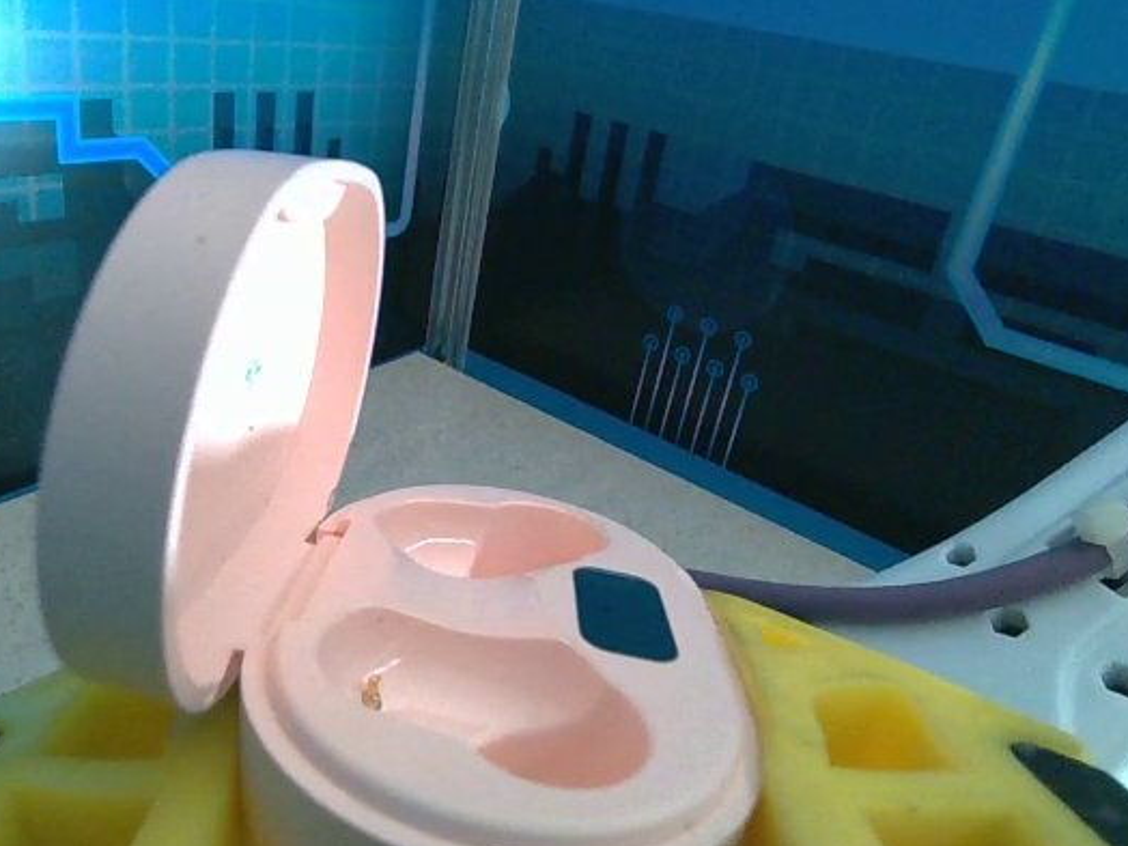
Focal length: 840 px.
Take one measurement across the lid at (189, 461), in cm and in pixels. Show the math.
Physical span ≈ 4.3 cm
Edges: (123, 686), (279, 155)
Span in pixels = √((279 - 123)² + (686 - 155)²) = 553 px
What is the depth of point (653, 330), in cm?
86.7
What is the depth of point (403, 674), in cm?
7.5
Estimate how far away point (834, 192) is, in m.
0.73
